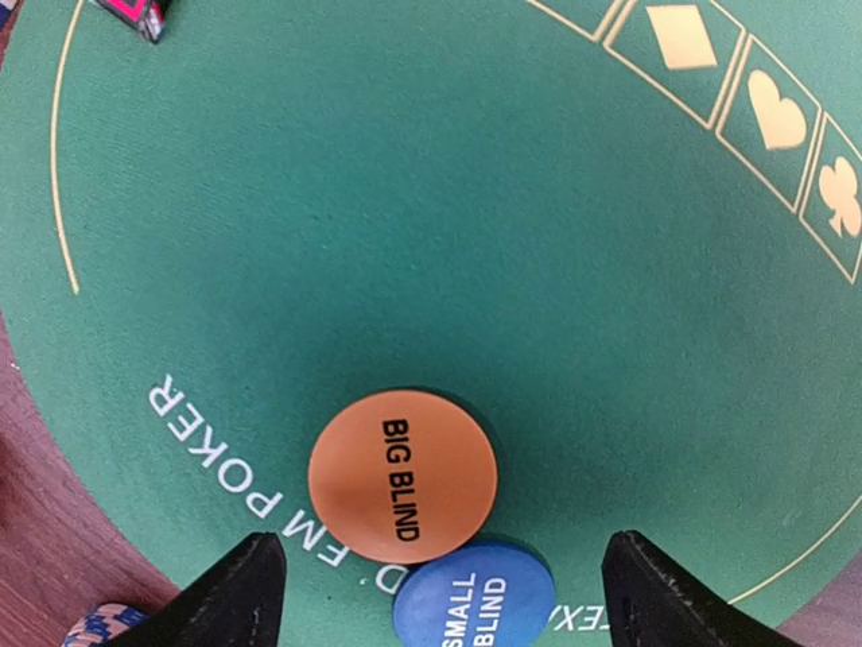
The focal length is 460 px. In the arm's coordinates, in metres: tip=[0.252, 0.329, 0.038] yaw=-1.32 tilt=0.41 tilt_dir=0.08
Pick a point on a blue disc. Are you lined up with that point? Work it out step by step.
Blue disc: at (482, 596)
Where the gripper would land: (439, 526)
Error right in the picture: about 0.013 m
Error up in the picture: about -0.026 m
Picture right, in the arm's axes = (cos(yaw), sin(yaw)) = (cos(-1.32), sin(-1.32)) = (0.248, -0.969)
Picture up, in the arm's axes = (-sin(yaw), cos(yaw)) = (0.969, 0.248)
Move = error right * picture right + error up * picture up = 0.013 * (0.248, -0.969) + (-0.026) * (0.969, 0.248) = (-0.022, -0.019) m
Goal = tip + move = (0.252, 0.329) + (-0.022, -0.019) = (0.230, 0.310) m
Length of the move = sqrt((-0.022)^2 + (-0.019)^2) = 0.029 m
Lined up (within 0.02 m)? 0.029 >= 0.02, so no
